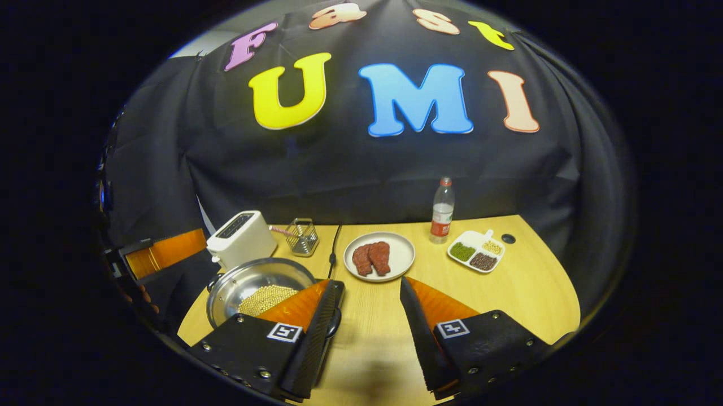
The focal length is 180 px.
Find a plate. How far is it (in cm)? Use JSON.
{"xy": [403, 252], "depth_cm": 51.6}
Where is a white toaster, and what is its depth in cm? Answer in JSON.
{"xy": [242, 243], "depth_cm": 40.4}
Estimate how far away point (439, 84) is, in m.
0.403
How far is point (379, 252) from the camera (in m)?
0.505
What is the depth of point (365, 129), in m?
0.516
